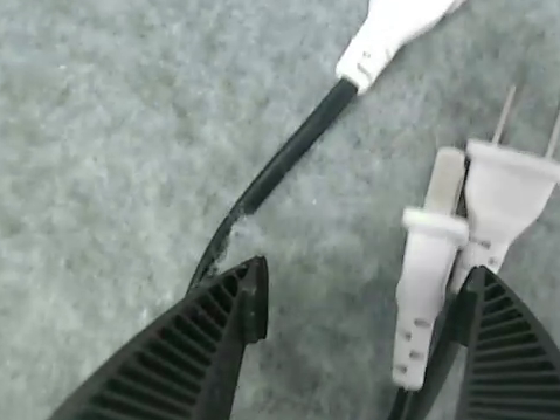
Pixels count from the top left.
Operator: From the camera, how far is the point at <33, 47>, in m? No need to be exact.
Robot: 0.13 m.
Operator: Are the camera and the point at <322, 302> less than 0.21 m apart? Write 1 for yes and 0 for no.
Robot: 1
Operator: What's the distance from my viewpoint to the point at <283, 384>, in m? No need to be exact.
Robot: 0.14 m.
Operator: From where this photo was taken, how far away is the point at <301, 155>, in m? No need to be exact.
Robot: 0.14 m.
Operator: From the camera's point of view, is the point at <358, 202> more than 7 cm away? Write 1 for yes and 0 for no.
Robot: 1
